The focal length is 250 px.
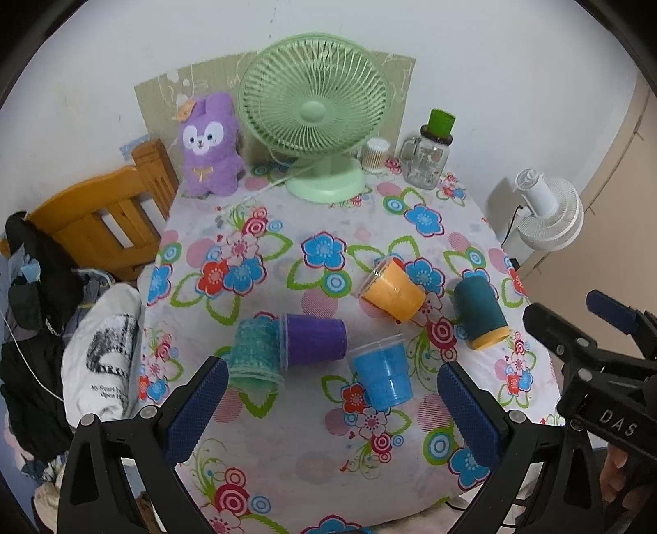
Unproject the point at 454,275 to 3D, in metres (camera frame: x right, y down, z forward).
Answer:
(0.220, -0.019, 0.412)

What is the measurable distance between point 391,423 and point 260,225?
393mm

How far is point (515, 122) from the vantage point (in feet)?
1.587

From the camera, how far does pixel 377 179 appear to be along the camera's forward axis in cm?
53.3

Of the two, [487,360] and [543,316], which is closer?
[543,316]

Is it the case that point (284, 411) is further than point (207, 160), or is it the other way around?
point (207, 160)

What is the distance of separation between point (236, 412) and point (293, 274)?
22.5 centimetres

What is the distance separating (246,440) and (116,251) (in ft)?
2.513

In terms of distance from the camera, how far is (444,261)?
0.426 m

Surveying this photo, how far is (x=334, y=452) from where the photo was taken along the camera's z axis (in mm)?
270

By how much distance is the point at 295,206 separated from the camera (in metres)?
0.476

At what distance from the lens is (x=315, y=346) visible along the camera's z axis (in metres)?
0.286

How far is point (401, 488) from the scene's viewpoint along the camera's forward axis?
24.3 cm

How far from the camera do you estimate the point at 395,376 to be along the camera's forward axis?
10.85 inches

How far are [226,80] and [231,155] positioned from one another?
0.563 ft

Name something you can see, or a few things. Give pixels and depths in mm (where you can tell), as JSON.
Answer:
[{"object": "purple plush rabbit", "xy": [209, 144], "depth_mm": 390}, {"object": "purple cup", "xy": [313, 338], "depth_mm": 287}, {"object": "orange cup", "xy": [392, 290], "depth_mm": 325}, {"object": "green table fan", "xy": [313, 107], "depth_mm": 269}, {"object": "white fan", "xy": [546, 214]}, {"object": "teal green cup", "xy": [252, 355], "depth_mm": 267}]

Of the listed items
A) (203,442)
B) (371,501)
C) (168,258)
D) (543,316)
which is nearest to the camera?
(543,316)

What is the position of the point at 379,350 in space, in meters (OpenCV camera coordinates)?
(0.056, 0.074, 0.281)
